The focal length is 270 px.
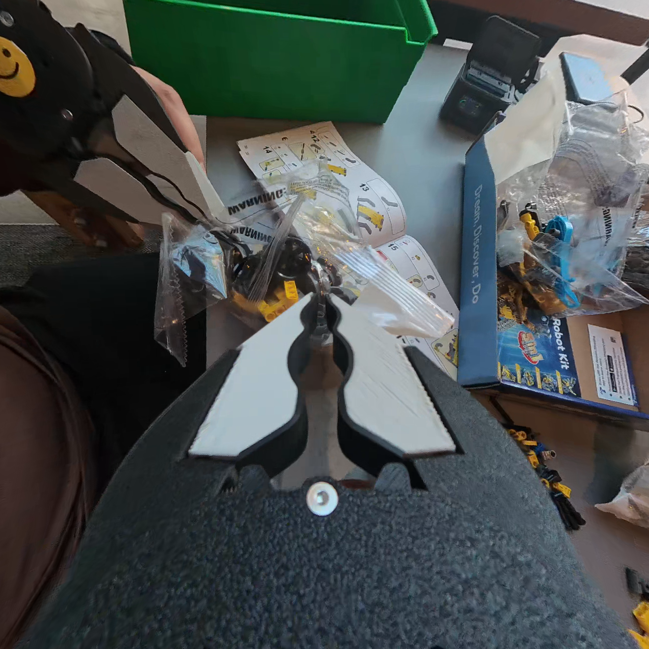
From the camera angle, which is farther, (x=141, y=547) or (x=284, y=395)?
(x=284, y=395)

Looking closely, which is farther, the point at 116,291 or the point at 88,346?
the point at 116,291

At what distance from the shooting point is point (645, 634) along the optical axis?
0.239m

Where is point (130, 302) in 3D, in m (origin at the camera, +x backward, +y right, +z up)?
(-0.345, -0.246, 0.028)

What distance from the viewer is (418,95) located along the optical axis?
40.0 centimetres

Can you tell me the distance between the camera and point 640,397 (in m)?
0.304

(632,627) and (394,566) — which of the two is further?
(632,627)

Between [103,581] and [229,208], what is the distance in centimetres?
20.0

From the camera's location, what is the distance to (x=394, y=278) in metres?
0.162

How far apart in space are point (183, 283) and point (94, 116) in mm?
117

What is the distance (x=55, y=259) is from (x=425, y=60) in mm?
1147

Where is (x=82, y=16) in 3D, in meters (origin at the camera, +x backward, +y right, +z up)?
(-1.223, -1.085, 1.384)

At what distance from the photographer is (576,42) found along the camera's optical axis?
1.641 metres

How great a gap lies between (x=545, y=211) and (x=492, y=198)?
0.256 feet

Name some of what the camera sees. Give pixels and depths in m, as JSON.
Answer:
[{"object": "blue cardboard kit box", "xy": [477, 267], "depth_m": 0.285}, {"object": "green plastic bin", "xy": [267, 63], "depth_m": 0.273}, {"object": "open instruction booklet", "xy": [382, 210], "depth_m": 0.295}]

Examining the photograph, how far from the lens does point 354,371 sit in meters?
0.087

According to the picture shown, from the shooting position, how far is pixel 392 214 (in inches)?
11.77

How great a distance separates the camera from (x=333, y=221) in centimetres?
28.2
